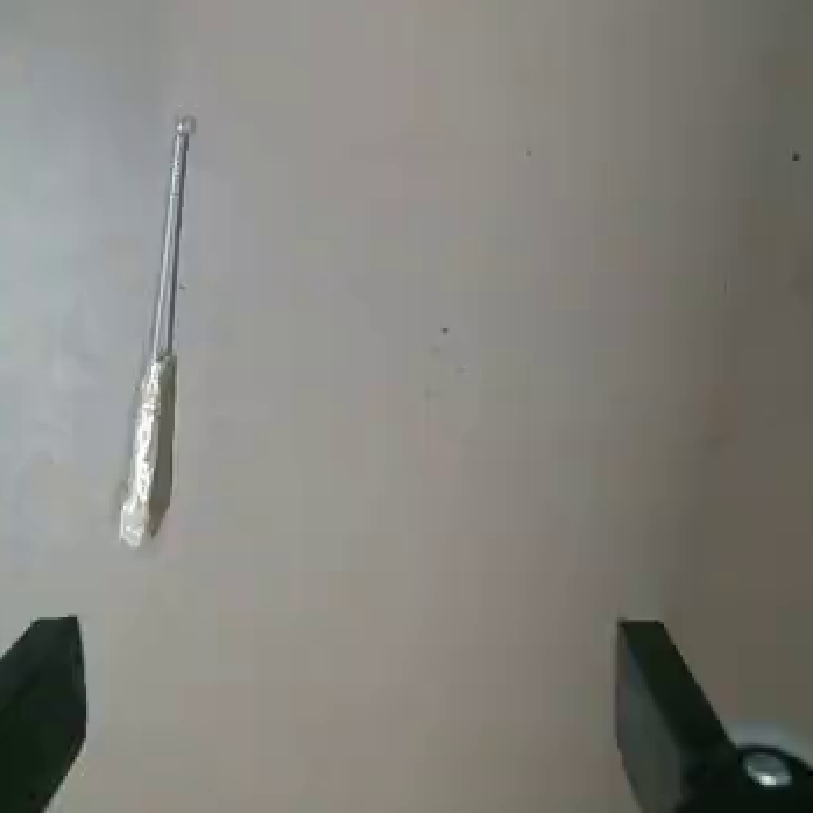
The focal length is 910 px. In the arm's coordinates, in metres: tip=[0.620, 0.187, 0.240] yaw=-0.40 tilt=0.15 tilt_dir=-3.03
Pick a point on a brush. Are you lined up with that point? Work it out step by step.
Brush: pixel (159, 345)
Where the gripper would land: (460, 337)
Gap right in the image ≈ -0.135 m
Gap up in the image ≈ -0.006 m
Image right, in the arm's axes = (cos(yaw), sin(yaw)) = (cos(-0.40), sin(-0.40)) = (0.921, -0.389)
Image up, in the arm's axes = (-sin(yaw), cos(yaw)) = (0.389, 0.921)
Move = gap right · image right + gap up · image up = -0.135 · (0.921, -0.389) + (-0.006) · (0.389, 0.921) = (-0.127, 0.047) m
New position = tip + move = (0.620, 0.187) + (-0.127, 0.047) = (0.493, 0.234) m
Length of the move = √((-0.127)² + 0.047²) = 0.135 m
Lined up (within 0.02 m)? 0.135 ≥ 0.02, so no
